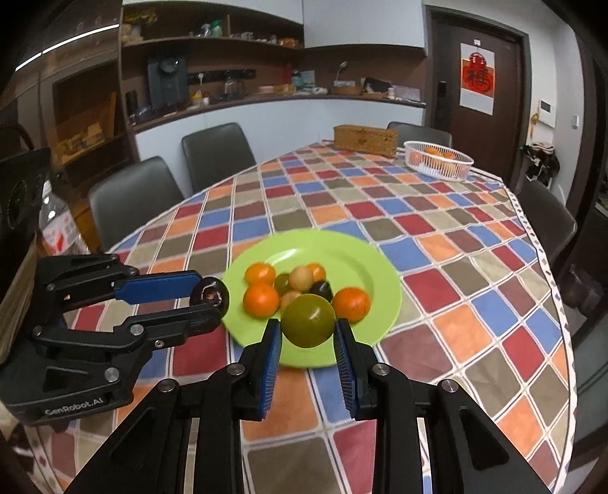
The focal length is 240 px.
Comparing the white basket and the green plate, the smaller distance from the camera belongs to the green plate.
The true width of the green fruit located at (309, 319) is 3 centimeters.
Out of the green fruit located at (309, 319) and the wicker box located at (349, 138), closest to the camera is the green fruit.
